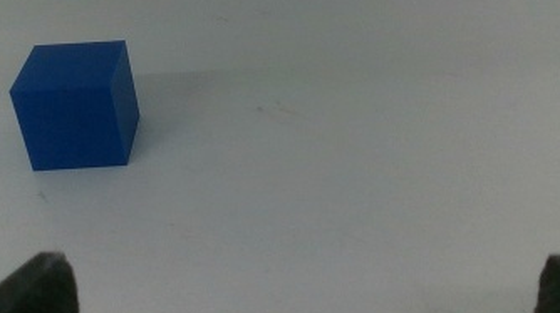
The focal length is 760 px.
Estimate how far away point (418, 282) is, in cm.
32.7
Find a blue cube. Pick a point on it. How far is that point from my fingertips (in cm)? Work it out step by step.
Where the fingertips would meet: at (310, 302), depth ≈ 11.9 cm
Blue cube: at (76, 102), depth ≈ 38.7 cm
Forward = object depth − fingertip depth = 38.7 − 11.9 = 26.8 cm
Right of the fingertips ≈ -10.5 cm
Down from the fingertips ≈ -3.0 cm
Total distance = √(forward² + right² + down²) = √(26.8² + (-10.5)² + (-3.0)²) = 28.9 cm
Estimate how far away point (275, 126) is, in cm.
43.4
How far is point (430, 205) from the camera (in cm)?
37.0
